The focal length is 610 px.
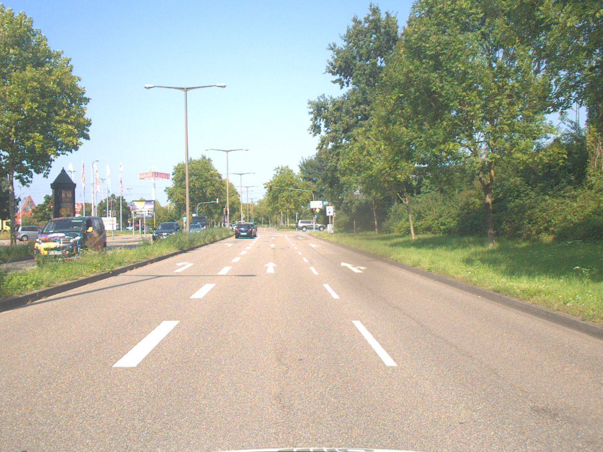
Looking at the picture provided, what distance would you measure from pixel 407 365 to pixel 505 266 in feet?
34.7

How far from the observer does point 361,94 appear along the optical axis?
57320mm

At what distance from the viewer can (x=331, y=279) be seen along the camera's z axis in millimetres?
16584

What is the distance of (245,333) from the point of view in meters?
8.57

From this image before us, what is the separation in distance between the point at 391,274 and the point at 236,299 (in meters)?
7.15

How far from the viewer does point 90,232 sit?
2521 centimetres

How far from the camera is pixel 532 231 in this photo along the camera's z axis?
2672 centimetres

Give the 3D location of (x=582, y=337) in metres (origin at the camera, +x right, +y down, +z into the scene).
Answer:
(3.76, 1.42, 8.20)

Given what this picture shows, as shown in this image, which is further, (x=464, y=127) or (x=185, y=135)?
(x=185, y=135)

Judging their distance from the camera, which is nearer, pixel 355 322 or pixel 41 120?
pixel 355 322

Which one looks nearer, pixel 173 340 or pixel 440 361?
pixel 440 361

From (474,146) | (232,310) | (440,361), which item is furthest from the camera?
(474,146)

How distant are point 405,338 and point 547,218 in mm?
19895

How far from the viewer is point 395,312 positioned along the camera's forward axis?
1047cm

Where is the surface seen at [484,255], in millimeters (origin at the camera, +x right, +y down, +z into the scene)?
(6024, 926, 20112)

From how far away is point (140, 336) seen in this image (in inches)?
322

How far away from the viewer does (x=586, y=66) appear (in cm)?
1142

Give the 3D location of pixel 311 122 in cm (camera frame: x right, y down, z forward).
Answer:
(96, -977, 6038)

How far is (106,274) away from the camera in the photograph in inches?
650

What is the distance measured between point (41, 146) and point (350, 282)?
23213mm

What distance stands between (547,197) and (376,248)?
8927 millimetres

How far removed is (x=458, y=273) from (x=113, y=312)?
9.05 m

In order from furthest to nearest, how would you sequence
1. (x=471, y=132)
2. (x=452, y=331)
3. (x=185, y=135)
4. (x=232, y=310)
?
(x=185, y=135), (x=471, y=132), (x=232, y=310), (x=452, y=331)
